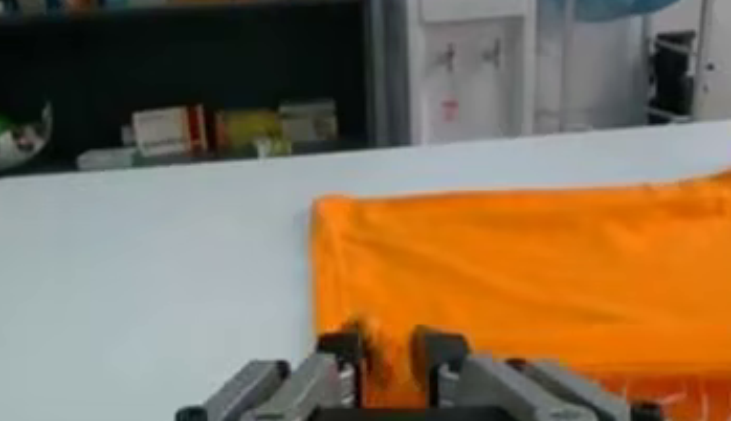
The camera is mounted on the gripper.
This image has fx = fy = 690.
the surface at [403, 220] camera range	470 mm.
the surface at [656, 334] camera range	330 mm.
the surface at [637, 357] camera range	311 mm.
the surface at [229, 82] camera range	1785 mm.
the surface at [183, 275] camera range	418 mm.
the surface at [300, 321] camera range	365 mm.
